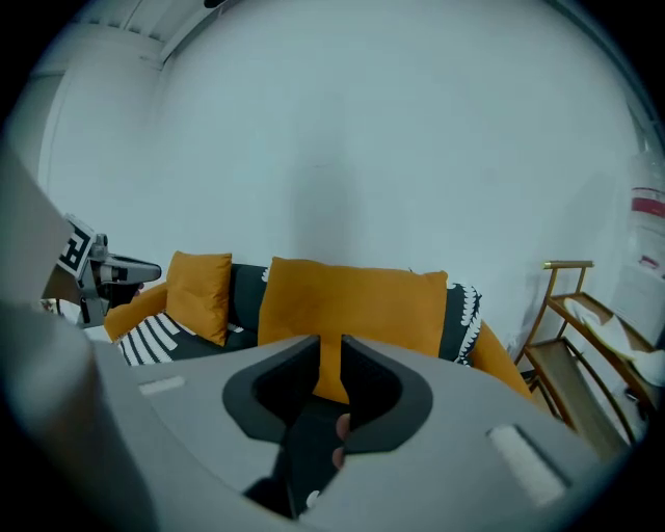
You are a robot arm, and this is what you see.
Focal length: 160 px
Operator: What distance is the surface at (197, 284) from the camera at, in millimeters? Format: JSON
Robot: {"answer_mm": 540}
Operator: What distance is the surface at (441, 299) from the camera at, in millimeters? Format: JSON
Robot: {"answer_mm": 336}
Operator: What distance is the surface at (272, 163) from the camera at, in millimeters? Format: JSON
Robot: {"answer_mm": 483}
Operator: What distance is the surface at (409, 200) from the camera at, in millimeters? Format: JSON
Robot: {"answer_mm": 409}
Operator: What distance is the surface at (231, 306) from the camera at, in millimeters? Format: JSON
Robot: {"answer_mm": 620}
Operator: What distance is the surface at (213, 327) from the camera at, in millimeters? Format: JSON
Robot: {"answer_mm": 521}
